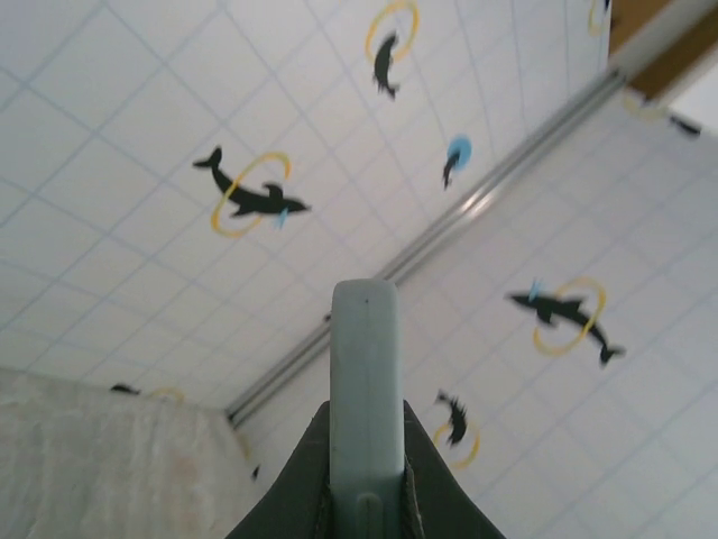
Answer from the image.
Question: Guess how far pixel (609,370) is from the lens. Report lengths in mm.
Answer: The depth is 638 mm.

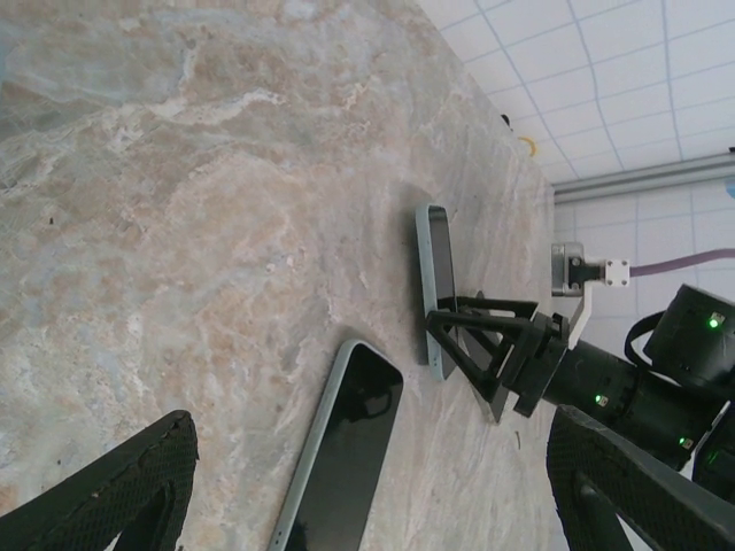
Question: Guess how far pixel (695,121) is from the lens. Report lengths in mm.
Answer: The depth is 609 mm.

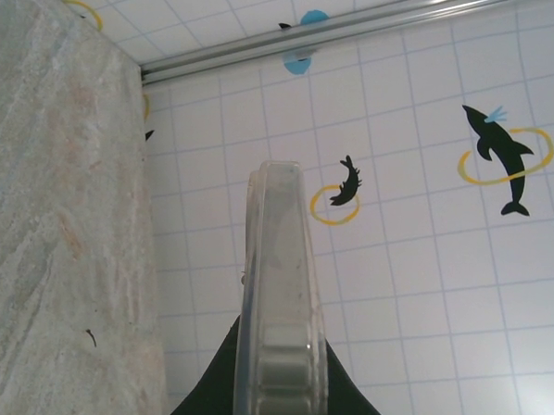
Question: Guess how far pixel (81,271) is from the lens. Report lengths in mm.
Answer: The depth is 415 mm.

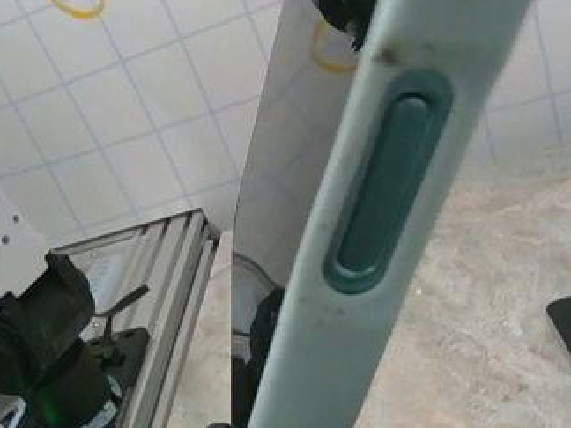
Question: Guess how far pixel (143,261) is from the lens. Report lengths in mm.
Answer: The depth is 766 mm.

